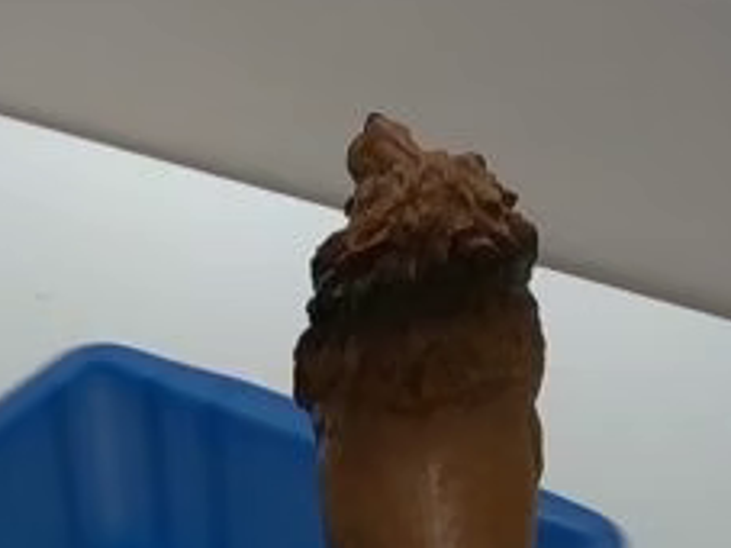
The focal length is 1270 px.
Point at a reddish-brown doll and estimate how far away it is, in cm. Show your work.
Location: (420, 404)
Edges: (323, 506), (536, 506)
Size in the image = 536 − 323 = 213 px
Real size ≈ 2.8 cm
Depth = focal length × real size / size in the image = 1270 × 2.8 / 213 = 16.7 cm
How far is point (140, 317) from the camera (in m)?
0.54
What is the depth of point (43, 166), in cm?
65.1
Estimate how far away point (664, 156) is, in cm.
53.9
